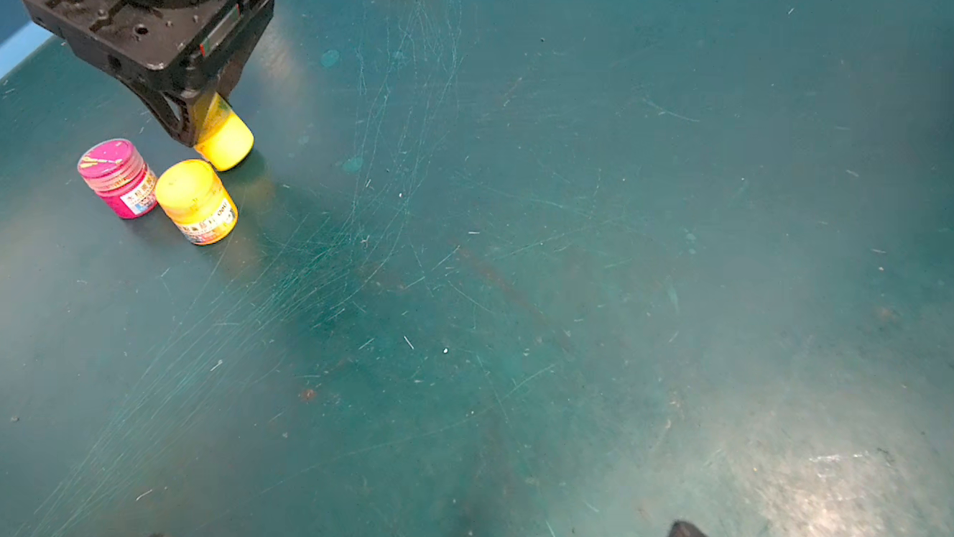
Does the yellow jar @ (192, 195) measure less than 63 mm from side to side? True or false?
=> True
